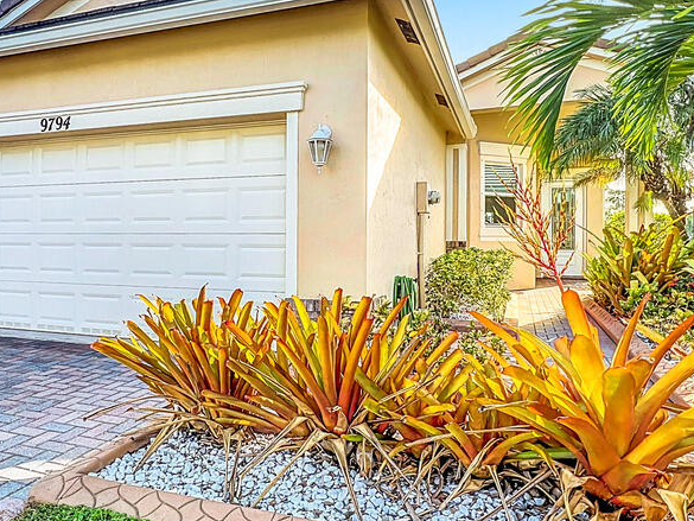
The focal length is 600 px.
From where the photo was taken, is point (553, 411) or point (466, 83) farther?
point (466, 83)

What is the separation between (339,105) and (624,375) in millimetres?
4623

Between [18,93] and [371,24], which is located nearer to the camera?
[371,24]

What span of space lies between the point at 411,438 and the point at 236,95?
15.6ft

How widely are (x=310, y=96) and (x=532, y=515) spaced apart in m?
4.81

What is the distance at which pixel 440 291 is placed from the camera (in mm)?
9832

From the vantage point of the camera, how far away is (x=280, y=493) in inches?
124

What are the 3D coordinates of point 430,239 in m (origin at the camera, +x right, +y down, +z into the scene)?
(1.60, -0.45, 12.07)

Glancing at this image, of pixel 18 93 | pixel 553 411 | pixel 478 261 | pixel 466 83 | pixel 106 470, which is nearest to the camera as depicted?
pixel 553 411

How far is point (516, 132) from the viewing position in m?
4.27

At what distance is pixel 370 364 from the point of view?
3.42 meters

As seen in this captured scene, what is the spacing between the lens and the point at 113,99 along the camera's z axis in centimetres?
723

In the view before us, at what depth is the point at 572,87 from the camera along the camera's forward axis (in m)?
13.7

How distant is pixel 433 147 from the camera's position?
39.8ft

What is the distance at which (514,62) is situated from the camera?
4140 millimetres

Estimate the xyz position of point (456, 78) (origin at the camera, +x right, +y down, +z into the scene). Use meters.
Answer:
(1.71, -2.91, 9.62)

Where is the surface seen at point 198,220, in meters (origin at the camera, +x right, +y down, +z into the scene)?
(-1.85, -0.51, 7.26)

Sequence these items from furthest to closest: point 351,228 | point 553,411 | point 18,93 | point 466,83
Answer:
point 466,83 > point 18,93 > point 351,228 > point 553,411

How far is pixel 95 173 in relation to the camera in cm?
767

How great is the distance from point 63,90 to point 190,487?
242 inches

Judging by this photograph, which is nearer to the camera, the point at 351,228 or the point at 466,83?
the point at 351,228

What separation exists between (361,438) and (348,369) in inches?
15.2

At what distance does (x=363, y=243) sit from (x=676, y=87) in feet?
10.5
